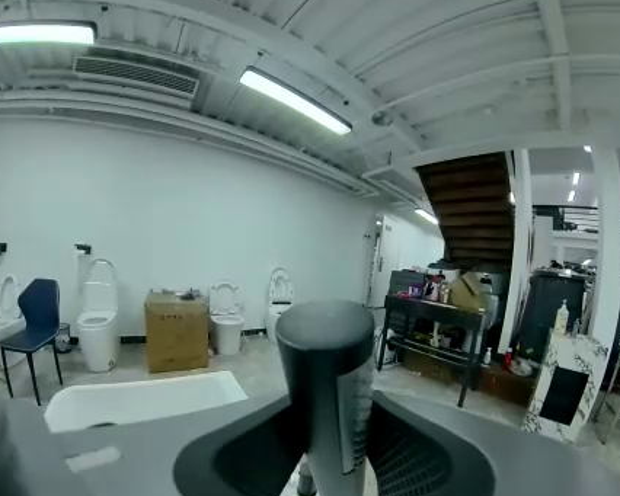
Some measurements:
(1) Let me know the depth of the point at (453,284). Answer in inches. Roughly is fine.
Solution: 82 in
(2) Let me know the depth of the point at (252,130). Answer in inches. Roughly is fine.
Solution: 122 in
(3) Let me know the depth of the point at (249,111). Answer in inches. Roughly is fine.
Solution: 105 in
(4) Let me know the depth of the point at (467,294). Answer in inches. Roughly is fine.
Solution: 74 in
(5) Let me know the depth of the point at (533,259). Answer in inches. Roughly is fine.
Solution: 89 in
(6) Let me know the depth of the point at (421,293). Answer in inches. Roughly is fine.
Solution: 94 in
